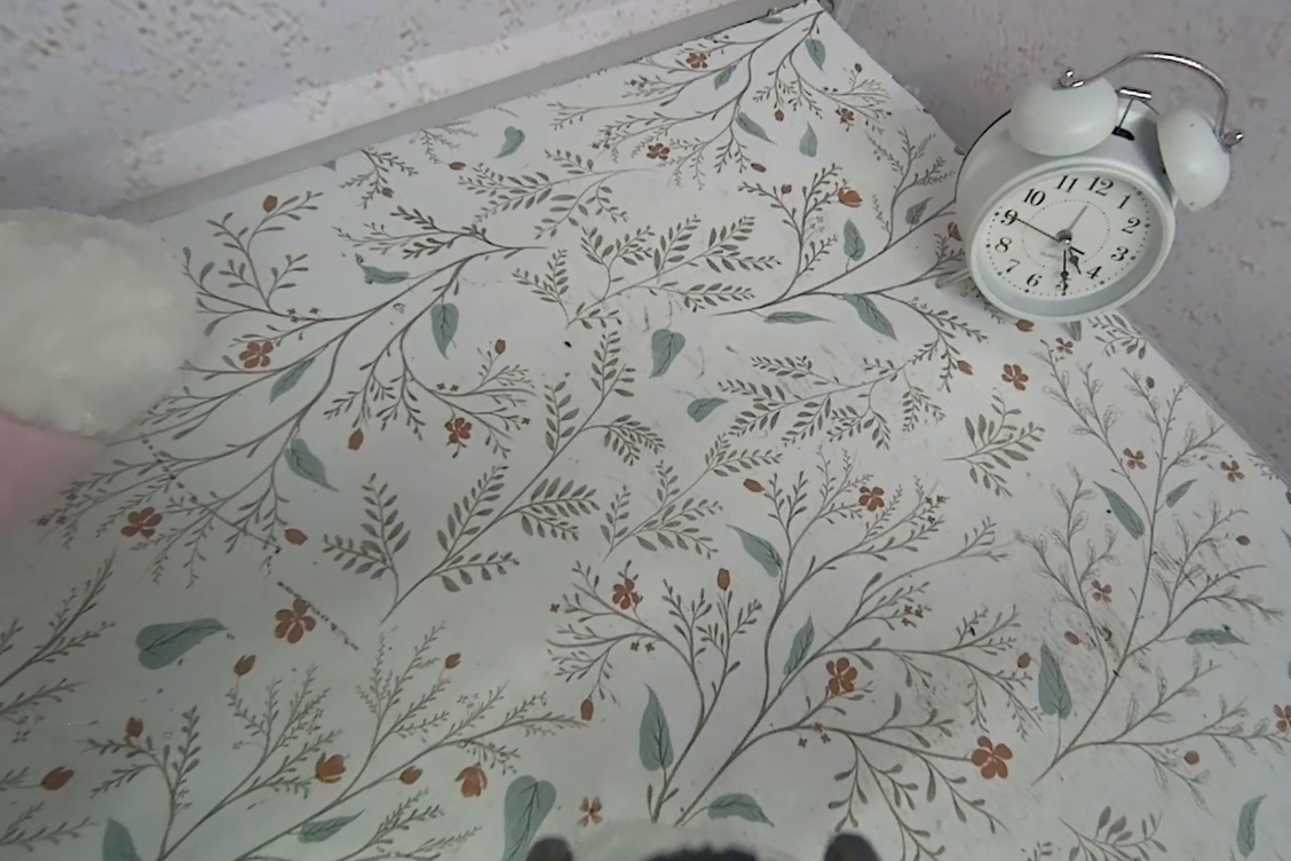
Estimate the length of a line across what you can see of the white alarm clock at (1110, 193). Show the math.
Actual size ~ 10.7 cm
Opposite edges: (1008, 113), (1172, 242)
Size in the image = sqrt((1172 - 1008)**2 + (242 - 113)**2) = 209 px
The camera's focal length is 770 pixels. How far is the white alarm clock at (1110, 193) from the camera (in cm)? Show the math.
Distance = focal length * actual size / size in the image = 770 * 10.7 / 209 = 39.4 cm
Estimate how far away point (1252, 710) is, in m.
0.374
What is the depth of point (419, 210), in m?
0.425
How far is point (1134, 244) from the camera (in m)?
0.409
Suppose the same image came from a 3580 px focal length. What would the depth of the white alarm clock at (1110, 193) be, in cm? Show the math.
Distance = focal length * actual size / size in the image = 3580 * 10.7 / 209 = 183.3 cm
